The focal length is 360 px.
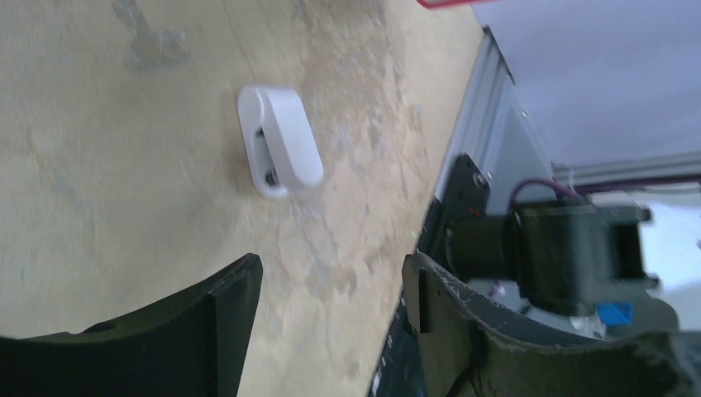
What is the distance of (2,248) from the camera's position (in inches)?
5.41

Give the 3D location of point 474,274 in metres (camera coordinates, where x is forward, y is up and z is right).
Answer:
(0.323, -0.066, 0.108)

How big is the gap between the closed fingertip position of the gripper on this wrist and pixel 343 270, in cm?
11.9

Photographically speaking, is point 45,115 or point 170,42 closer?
point 45,115

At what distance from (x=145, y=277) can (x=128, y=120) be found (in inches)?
3.02

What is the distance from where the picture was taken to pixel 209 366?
0.306 ft

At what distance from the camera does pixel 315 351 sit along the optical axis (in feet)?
0.788

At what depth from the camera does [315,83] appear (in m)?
0.258

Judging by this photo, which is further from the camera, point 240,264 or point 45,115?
point 45,115

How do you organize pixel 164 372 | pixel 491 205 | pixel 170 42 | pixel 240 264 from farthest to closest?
1. pixel 491 205
2. pixel 170 42
3. pixel 240 264
4. pixel 164 372

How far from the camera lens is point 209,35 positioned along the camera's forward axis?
0.203 metres

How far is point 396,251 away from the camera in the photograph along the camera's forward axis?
1.015 feet

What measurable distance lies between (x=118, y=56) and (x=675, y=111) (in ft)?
1.988

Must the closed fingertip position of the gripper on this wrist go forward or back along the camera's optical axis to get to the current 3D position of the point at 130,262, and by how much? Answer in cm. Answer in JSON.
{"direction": "forward", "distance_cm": 1.9}

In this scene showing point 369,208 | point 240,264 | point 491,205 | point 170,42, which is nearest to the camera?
point 240,264

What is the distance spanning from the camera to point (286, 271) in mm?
229

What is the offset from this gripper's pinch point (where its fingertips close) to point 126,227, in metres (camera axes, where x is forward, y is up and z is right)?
(0.019, 0.013, -0.101)

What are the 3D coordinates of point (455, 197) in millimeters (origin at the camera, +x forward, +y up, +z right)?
(366, 5, 103)

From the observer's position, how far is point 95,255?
158 millimetres

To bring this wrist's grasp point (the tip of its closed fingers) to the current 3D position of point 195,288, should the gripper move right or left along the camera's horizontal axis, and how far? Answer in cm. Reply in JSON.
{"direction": "left", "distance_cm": 3.9}

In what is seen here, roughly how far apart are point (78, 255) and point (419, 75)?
1.025 ft

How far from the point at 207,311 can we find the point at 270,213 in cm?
13.4

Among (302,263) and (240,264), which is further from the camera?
(302,263)

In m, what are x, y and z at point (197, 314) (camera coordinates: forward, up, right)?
(0.086, -0.027, -0.039)

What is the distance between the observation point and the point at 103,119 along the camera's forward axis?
164mm

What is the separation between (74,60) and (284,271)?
0.152 meters

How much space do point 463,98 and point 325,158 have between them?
23.7 centimetres
